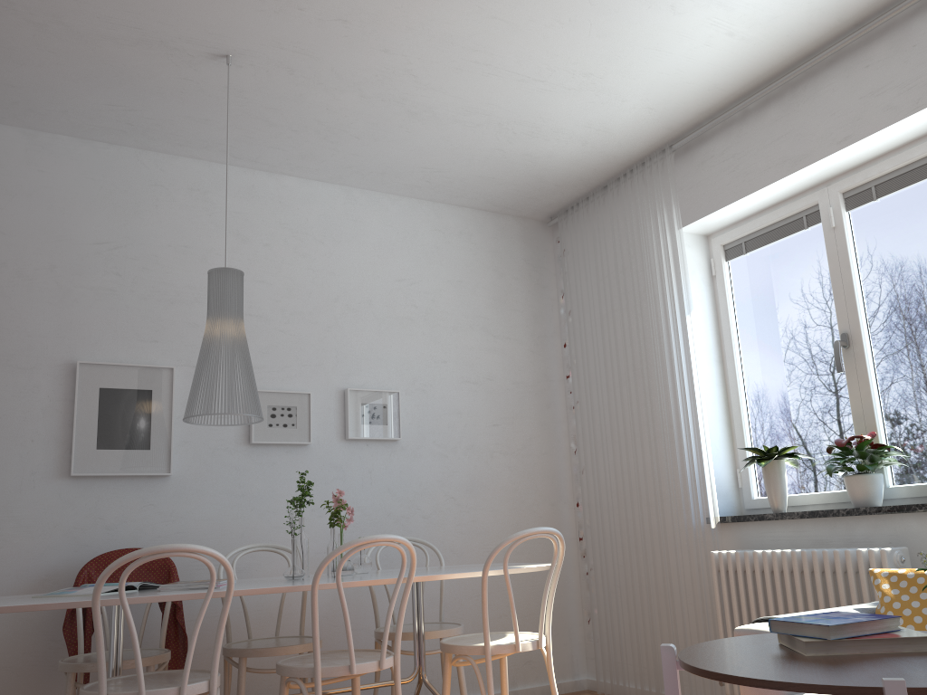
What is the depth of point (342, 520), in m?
3.217
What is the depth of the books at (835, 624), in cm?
141.5
